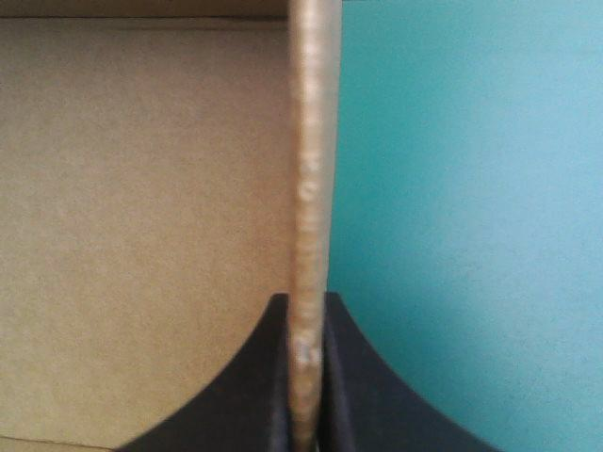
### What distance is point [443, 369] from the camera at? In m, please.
approximately 0.308 m

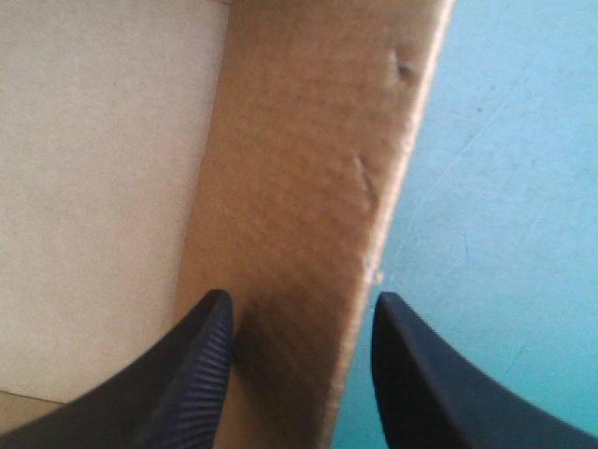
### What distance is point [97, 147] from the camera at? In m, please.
approximately 0.176 m

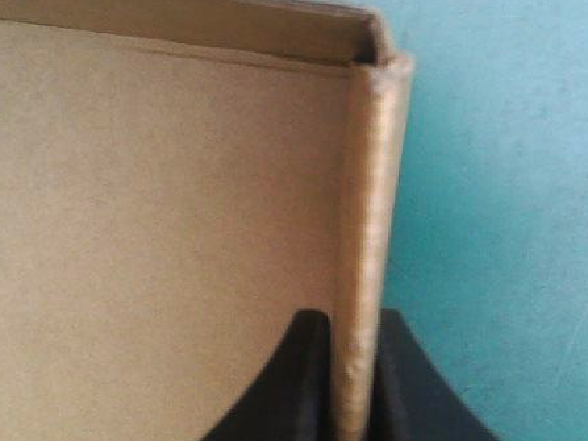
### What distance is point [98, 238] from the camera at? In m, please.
approximately 0.176 m

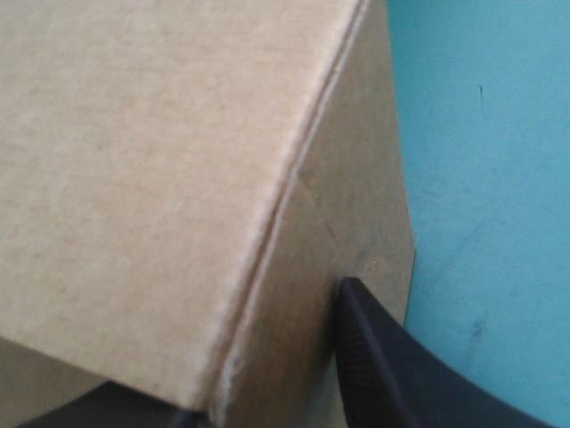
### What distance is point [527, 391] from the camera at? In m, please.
approximately 0.213 m

